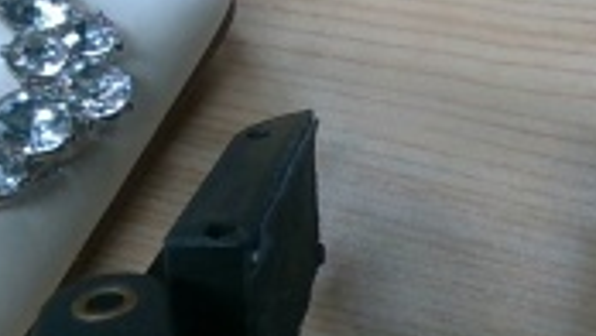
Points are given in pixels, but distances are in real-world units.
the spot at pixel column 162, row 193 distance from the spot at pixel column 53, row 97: 36 millimeters.
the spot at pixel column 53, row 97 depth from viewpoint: 93 millimeters.
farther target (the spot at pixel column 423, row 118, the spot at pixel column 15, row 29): The spot at pixel column 423, row 118.
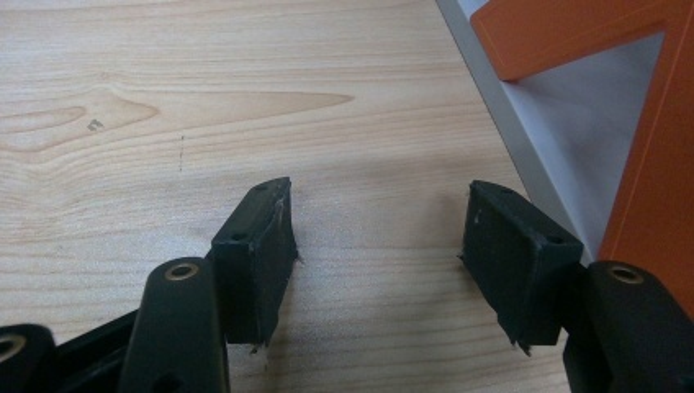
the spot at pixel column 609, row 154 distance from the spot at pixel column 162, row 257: 150 millimeters.
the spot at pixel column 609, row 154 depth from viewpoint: 122 millimeters.
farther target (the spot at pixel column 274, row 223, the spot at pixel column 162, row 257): The spot at pixel column 162, row 257.
